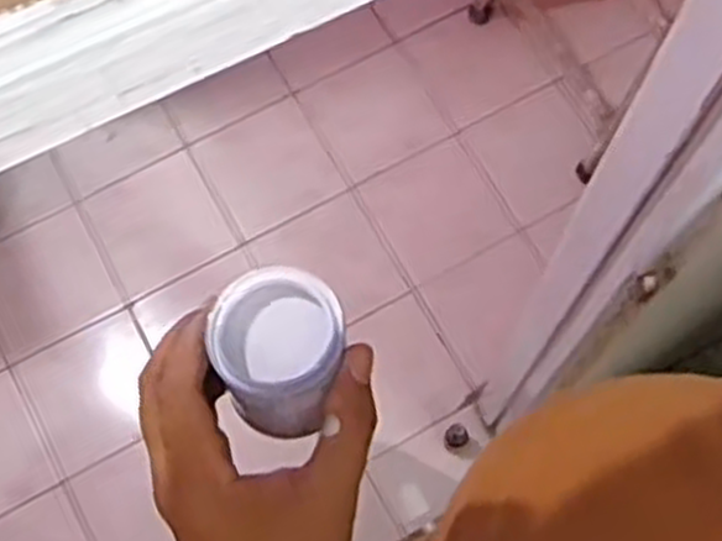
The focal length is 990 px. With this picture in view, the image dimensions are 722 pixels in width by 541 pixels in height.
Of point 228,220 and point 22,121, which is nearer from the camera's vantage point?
point 22,121

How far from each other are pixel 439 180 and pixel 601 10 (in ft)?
1.972

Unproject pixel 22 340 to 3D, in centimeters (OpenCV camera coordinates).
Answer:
(-88.3, 18.2, 258.5)

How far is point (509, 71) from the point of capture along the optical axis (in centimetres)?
262.0

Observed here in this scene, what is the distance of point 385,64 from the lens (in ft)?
8.951

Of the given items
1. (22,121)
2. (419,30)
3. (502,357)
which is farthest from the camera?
(419,30)

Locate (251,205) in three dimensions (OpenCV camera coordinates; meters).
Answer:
(-0.289, -0.172, 2.614)

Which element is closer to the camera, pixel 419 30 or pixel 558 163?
pixel 558 163

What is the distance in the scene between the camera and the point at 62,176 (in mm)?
2665

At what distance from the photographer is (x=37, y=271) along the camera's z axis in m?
2.620

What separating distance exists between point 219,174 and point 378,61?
0.549m

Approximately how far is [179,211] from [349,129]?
1.663ft

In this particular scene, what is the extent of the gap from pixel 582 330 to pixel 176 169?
1595 millimetres

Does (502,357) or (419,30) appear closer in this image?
(502,357)

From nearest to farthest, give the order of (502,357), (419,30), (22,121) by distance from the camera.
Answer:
(22,121) → (502,357) → (419,30)

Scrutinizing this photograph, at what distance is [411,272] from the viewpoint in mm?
2530

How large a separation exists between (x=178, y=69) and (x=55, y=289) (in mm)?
2440

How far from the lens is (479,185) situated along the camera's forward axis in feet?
8.364

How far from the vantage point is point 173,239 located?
8.608ft

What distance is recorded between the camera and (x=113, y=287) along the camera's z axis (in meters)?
2.637

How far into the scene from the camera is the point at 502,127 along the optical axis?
2.583 meters

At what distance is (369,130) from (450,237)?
0.386m

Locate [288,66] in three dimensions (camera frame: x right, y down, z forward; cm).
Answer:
(-20.0, -56.7, 273.4)
